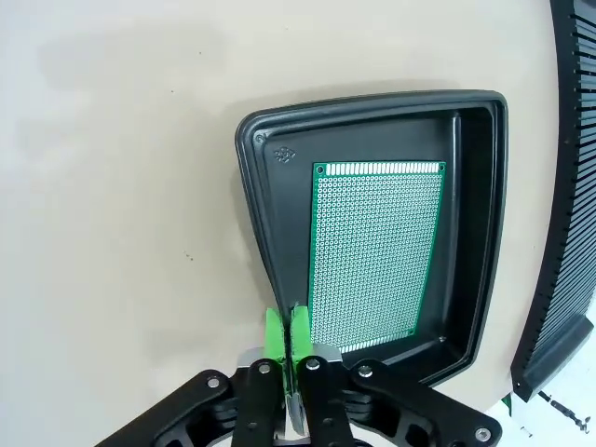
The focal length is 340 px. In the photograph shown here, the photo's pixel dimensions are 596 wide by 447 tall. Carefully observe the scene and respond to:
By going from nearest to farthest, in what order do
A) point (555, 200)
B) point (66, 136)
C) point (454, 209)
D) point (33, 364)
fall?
point (66, 136) < point (33, 364) < point (454, 209) < point (555, 200)

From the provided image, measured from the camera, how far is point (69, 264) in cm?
12.1

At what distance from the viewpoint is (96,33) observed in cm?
9.6

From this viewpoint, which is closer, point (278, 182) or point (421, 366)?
point (278, 182)

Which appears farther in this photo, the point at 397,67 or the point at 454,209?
the point at 454,209

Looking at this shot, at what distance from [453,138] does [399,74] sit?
0.148 feet

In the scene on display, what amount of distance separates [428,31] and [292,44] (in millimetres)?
77

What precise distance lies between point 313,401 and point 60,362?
0.14 meters

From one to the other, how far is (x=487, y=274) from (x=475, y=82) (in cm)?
11.3

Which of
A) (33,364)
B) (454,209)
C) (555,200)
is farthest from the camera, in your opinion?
(555,200)

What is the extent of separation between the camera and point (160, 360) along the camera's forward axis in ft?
0.50

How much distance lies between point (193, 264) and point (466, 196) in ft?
0.48

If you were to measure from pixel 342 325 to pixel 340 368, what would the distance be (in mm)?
82

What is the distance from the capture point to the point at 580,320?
35.1 centimetres

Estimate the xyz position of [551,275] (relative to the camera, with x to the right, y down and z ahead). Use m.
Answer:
(0.249, 0.046, 0.260)

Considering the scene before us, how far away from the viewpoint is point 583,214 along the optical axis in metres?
0.24

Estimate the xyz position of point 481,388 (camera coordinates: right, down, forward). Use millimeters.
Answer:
(213, 185, 315)

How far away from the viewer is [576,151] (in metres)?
0.20

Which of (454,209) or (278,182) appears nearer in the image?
(278,182)

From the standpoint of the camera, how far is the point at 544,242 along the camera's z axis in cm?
25.7

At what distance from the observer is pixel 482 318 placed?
0.604 ft

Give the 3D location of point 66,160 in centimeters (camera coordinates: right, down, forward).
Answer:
(-9.0, -2.6, 10.9)

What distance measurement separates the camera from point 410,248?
174mm
